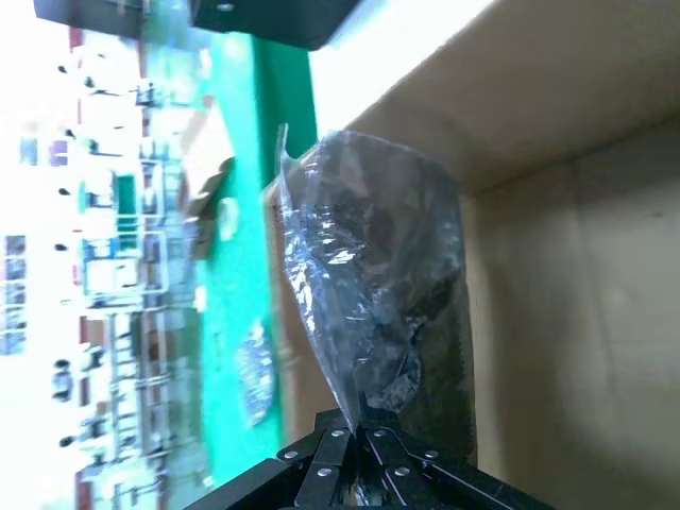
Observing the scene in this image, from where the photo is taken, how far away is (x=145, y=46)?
7017mm

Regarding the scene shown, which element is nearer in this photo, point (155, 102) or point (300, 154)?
point (300, 154)

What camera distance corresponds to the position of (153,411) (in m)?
6.05

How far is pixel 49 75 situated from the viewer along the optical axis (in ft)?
20.72

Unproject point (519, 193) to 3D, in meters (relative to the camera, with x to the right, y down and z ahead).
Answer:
(0.127, -0.041, 0.291)

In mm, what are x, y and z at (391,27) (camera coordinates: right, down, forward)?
(55, -227, 417)

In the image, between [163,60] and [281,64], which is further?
[163,60]

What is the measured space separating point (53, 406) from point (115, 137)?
13.452 ft

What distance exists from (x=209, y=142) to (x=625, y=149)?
972 mm

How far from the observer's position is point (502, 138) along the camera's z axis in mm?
218

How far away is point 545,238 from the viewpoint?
276 mm

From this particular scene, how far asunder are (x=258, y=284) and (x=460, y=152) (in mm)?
636

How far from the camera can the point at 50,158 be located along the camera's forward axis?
615.0 cm

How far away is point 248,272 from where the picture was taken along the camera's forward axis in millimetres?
868

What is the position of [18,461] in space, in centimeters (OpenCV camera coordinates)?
(-427.2, 279.8, 553.7)

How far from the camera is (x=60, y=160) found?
621.9 centimetres

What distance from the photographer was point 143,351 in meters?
6.05

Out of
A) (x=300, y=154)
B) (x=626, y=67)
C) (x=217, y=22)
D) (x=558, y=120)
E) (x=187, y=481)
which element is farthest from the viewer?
(x=187, y=481)

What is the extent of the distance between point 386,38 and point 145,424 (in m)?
6.80

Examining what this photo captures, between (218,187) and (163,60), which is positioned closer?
(218,187)

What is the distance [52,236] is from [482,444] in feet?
23.42

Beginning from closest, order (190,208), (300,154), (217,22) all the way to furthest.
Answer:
(217,22), (300,154), (190,208)

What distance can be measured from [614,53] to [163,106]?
6.77m
